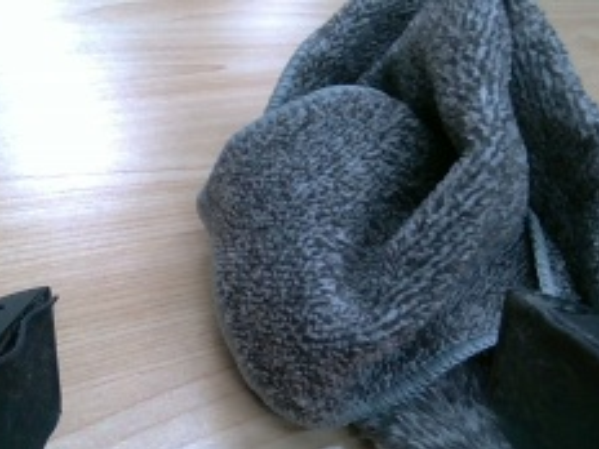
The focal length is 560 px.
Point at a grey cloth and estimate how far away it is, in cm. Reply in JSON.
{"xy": [422, 132], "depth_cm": 15.4}
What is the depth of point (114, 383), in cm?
15.3
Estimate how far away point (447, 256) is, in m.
0.120
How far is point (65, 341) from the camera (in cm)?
15.8
